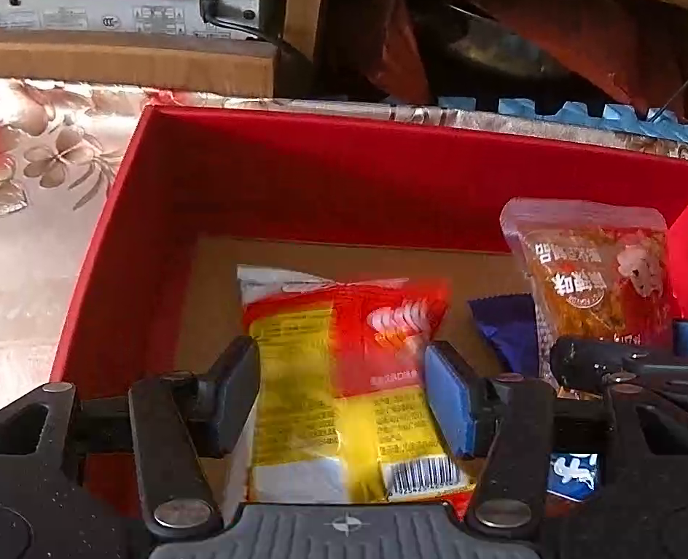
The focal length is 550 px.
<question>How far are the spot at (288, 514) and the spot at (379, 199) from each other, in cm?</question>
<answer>about 19.1 cm</answer>
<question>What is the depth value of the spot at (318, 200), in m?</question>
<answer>about 0.243 m</answer>
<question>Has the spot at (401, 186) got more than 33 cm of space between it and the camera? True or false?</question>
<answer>false</answer>
